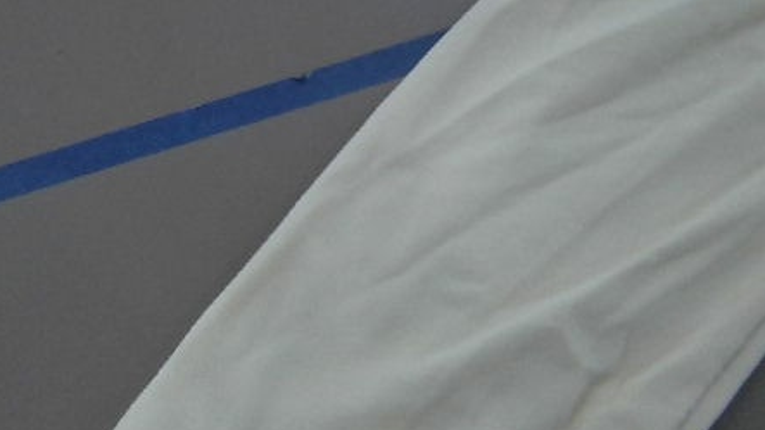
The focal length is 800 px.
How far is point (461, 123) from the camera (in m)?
0.214
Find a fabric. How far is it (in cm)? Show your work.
Position in the image: (436, 398)
Edges: (384, 100), (733, 393)
Span in pixels = √((733 - 384)² + (393 - 100)²) = 456 px
Actual span ≈ 11.1 cm
Depth = focal length × actual span / span in pixels = 800 × 11.1 / 456 = 19.5 cm
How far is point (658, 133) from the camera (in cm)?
21.1
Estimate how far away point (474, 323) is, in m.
0.196
